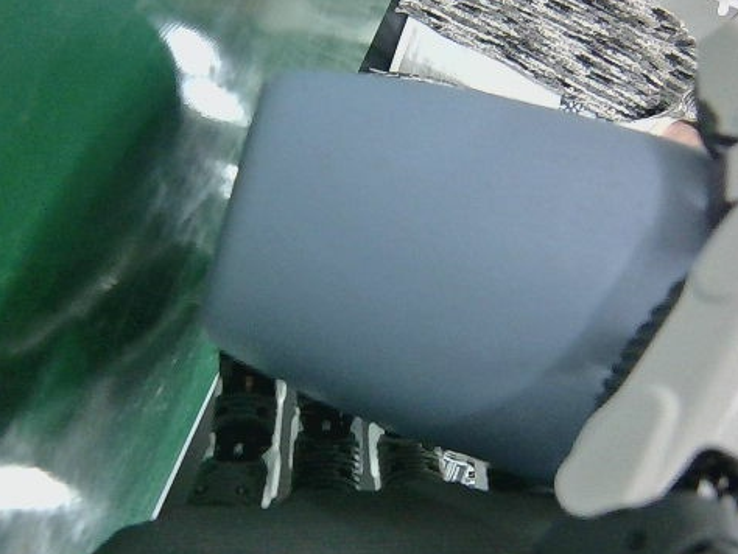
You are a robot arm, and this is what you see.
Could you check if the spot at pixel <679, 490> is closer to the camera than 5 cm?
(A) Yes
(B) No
B
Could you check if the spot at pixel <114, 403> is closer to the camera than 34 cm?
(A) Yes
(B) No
A
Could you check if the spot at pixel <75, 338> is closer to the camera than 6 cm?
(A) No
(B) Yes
A
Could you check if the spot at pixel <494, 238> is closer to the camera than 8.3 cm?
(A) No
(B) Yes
A
